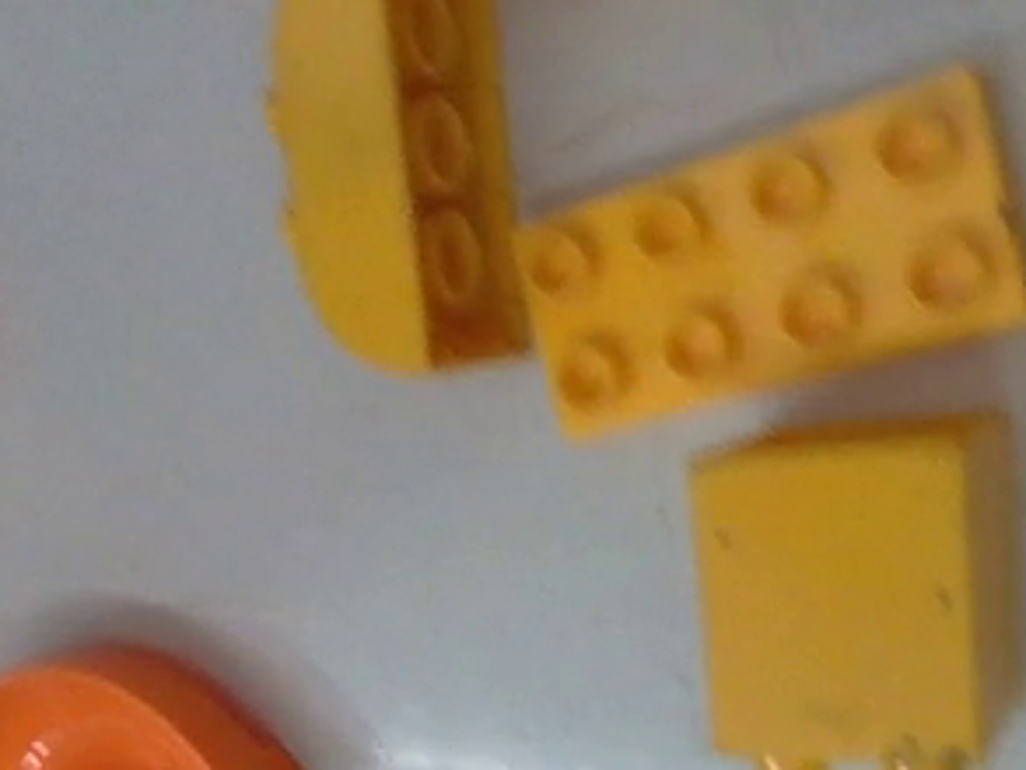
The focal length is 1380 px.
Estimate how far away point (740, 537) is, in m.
0.17
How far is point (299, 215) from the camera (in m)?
0.19
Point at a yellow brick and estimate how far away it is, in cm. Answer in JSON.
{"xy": [838, 246], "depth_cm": 17.3}
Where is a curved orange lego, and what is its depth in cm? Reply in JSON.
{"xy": [117, 740], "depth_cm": 26.5}
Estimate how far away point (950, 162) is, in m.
0.16
